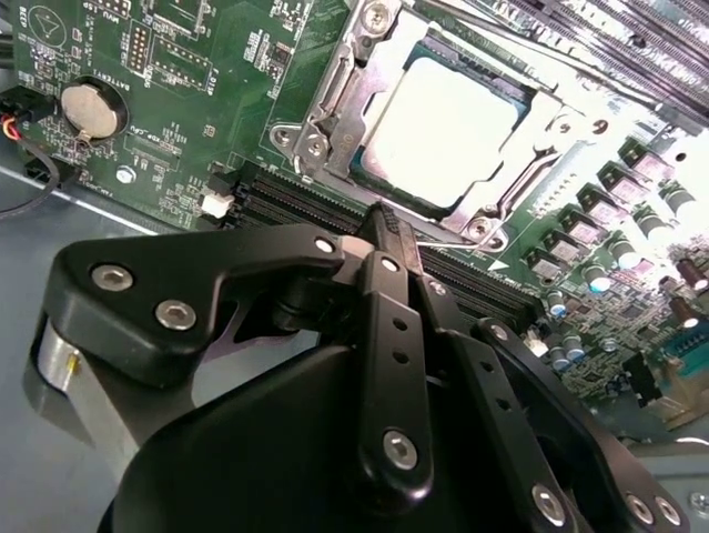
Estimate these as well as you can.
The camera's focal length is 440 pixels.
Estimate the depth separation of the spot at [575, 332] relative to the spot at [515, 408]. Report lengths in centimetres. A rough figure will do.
12
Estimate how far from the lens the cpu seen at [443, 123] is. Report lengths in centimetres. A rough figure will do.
14
